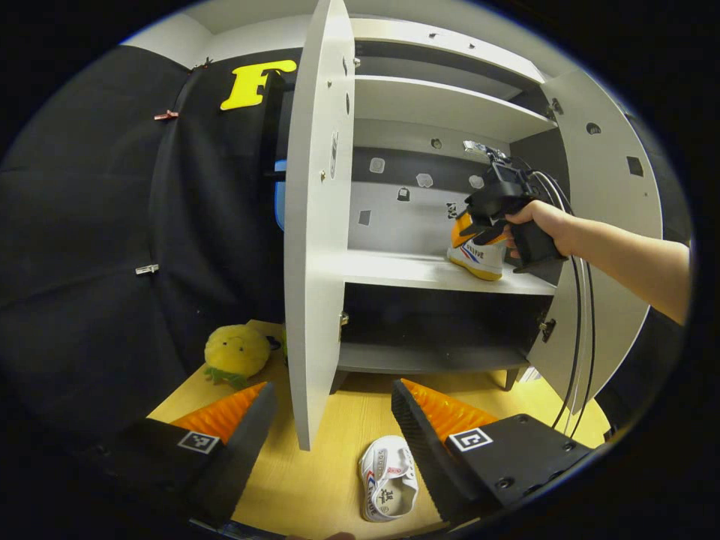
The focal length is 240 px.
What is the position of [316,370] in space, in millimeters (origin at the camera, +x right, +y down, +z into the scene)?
(-40, 112, 213)

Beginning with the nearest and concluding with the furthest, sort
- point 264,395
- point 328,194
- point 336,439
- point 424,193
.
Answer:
point 264,395 → point 328,194 → point 336,439 → point 424,193

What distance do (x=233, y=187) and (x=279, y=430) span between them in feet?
2.671

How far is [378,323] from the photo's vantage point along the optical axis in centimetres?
59.8

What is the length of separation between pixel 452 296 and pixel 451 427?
2.108 feet

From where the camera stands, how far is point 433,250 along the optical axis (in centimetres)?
66.8

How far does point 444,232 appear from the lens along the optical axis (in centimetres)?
65.2

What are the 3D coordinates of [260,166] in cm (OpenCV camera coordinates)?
(-32.0, -39.4, 67.9)

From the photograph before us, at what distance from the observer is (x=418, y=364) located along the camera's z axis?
0.434 m

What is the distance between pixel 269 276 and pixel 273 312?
0.154 meters

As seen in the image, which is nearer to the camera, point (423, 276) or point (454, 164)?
point (423, 276)

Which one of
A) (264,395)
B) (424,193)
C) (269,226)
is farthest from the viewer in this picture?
(269,226)

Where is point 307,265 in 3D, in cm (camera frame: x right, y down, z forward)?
(-3.2, -0.3, 14.6)

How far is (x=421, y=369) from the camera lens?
0.420 metres

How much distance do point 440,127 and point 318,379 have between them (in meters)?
0.756

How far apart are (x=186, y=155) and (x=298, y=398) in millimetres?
967

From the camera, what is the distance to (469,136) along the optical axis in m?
0.565

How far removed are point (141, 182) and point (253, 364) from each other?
2.688 ft

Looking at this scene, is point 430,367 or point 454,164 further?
point 454,164

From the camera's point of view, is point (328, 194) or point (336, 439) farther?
point (336, 439)

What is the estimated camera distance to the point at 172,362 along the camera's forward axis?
27.94 inches

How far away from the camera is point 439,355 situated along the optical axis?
1.529 ft

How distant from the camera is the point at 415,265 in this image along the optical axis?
0.511m
